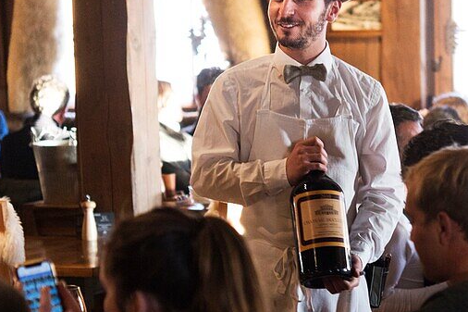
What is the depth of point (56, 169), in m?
5.758
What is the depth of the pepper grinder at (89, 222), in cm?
487.9
